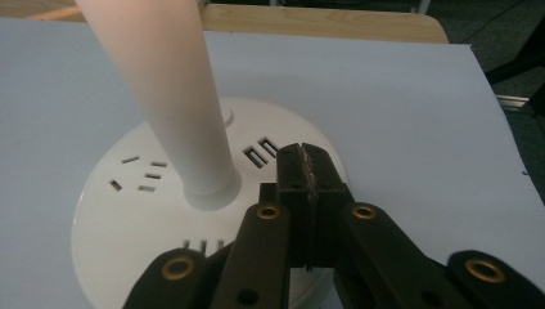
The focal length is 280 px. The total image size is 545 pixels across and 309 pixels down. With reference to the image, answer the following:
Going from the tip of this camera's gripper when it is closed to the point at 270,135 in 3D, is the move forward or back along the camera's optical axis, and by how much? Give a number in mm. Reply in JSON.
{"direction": "forward", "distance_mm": 24}

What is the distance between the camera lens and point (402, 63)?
0.718 ft

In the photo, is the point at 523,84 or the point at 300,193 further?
the point at 523,84

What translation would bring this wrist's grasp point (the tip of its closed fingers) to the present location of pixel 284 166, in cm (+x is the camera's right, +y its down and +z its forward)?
(-0.5, -0.3, -2.3)

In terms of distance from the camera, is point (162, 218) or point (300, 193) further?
point (162, 218)

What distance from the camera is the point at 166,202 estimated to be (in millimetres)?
114

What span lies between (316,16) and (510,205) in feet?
0.853

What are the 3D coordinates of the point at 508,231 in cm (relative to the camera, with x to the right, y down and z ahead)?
(11.4, 3.7, 13.4)

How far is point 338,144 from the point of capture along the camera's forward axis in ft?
0.557

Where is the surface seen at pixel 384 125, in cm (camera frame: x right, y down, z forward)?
(7.2, -1.8, 17.9)

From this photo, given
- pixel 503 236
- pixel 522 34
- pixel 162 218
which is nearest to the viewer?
pixel 162 218

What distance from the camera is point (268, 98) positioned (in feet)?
0.649

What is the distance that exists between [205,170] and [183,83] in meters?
0.036

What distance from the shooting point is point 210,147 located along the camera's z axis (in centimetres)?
8.9

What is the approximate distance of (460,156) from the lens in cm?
16.1

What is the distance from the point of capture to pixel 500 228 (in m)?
0.135

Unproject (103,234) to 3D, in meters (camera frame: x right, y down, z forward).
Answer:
(-0.065, 0.031, 0.107)

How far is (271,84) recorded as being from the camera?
0.208 meters

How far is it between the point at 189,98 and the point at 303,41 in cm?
19.7

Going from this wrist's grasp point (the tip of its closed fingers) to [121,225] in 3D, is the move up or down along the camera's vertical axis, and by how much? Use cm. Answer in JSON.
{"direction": "down", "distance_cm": 2.1}

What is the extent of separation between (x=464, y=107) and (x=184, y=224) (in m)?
0.191

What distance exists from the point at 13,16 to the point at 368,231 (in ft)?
1.521

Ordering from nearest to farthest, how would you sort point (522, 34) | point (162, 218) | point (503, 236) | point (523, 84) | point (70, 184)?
point (162, 218), point (503, 236), point (70, 184), point (523, 84), point (522, 34)

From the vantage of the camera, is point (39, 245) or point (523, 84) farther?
point (523, 84)

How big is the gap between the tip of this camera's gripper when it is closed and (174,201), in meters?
0.051

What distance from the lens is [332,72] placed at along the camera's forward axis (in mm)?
215

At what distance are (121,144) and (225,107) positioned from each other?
0.054 m
